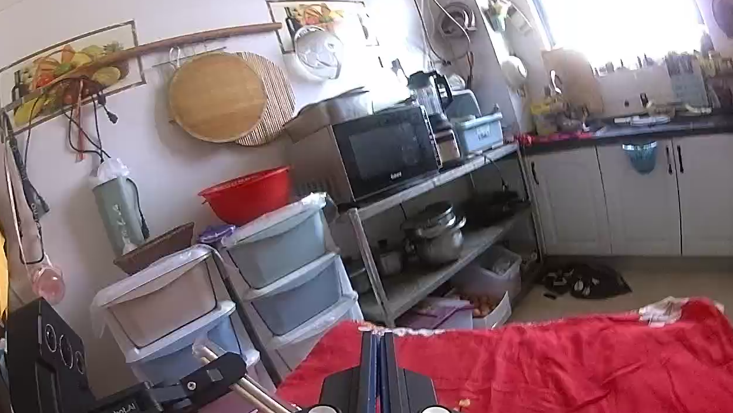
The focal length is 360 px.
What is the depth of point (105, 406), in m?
0.124
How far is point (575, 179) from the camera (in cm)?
163.5
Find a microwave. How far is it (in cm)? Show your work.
Position in the image: (362, 158)
Opposite edges: (354, 119), (374, 197)
Apparent span = √((374 - 354)² + (197 - 119)²) = 81 px
Actual span ≈ 26.7 cm
Distance = focal length × actual span / apparent span = 360 × 26.7 / 81 = 118.7 cm
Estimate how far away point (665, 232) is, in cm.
136.2
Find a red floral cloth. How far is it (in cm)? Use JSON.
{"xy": [668, 410], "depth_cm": 29.3}
